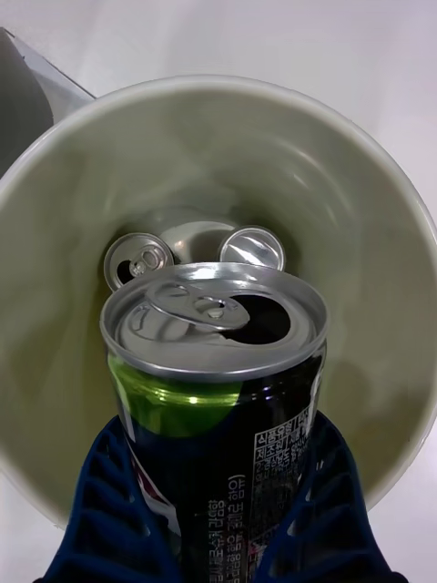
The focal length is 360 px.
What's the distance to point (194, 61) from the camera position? ~35.7 centimetres.
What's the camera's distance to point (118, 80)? ~35.4 centimetres.
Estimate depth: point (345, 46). ~36.2 centimetres.
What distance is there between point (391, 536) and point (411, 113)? ~46.6 centimetres.
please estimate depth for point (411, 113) ~37.1 centimetres.
